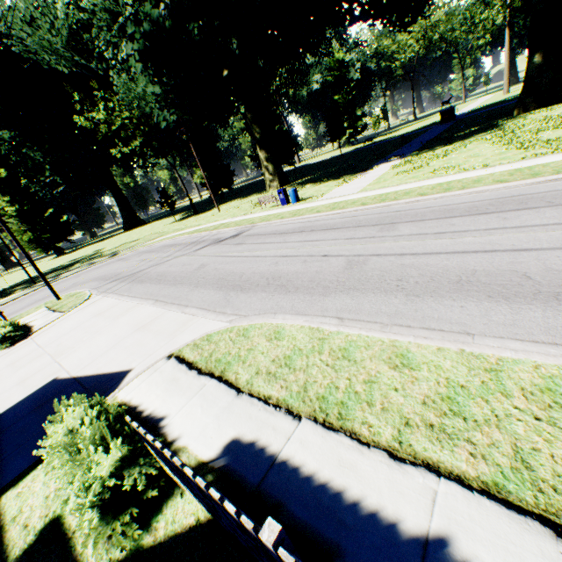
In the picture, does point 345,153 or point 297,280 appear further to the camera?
point 345,153

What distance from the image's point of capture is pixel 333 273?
823 cm

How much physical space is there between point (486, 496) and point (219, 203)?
4488 cm

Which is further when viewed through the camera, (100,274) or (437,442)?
(100,274)

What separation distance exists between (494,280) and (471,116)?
43.8 m

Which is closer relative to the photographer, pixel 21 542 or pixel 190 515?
pixel 190 515

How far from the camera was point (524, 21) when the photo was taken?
167ft

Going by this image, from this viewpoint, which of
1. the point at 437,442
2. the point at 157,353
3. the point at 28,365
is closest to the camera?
the point at 437,442

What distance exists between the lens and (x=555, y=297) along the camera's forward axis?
4684 millimetres

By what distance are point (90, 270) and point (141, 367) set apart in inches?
882

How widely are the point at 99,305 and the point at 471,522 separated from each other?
48.9 feet

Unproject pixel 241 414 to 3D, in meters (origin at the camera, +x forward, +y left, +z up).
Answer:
(4.49, 0.62, -2.13)

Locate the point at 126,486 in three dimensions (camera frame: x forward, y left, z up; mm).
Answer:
(3521, 1931, -2570)

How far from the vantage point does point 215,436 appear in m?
4.26

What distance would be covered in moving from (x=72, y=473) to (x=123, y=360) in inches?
141

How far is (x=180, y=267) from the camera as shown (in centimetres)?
1486

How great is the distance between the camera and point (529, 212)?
25.0 feet

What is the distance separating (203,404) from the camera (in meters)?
4.96

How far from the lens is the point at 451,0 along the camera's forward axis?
217 ft

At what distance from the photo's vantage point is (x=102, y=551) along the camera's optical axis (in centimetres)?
342

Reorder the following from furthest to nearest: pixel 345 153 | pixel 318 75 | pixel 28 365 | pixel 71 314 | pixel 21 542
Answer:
pixel 318 75
pixel 345 153
pixel 71 314
pixel 28 365
pixel 21 542

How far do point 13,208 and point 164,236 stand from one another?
3986 centimetres

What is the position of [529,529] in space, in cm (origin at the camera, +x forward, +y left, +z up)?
(237, -209, -209)
